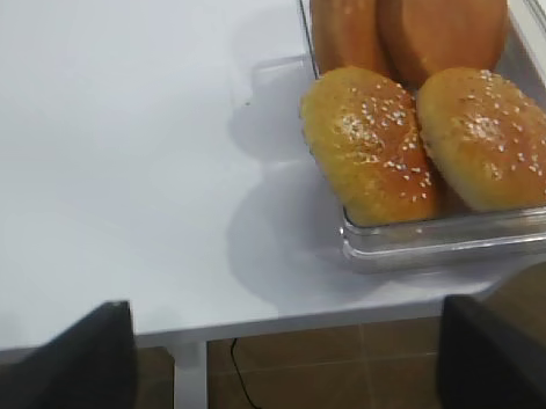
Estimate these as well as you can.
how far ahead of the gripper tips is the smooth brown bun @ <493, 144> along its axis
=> Roughly 14.5 centimeters ahead of the tips.
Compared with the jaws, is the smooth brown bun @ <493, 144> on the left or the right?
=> I'd say right.
